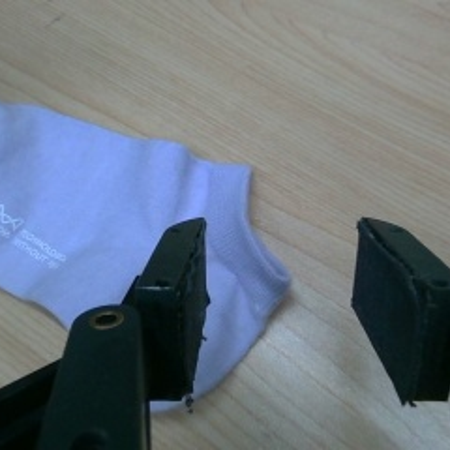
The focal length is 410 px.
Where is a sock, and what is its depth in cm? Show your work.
Location: (53, 194)
Edge pixels: (55, 314), (146, 139)
Size in the image = √((146 - 55)² + (314 - 139)²) = 197 px
True size ≈ 7.9 cm
Depth = focal length · true size / size in the image = 410 · 7.9 / 197 = 16.4 cm
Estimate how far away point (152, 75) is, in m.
0.208
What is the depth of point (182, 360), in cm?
7.5
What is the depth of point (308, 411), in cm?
12.6
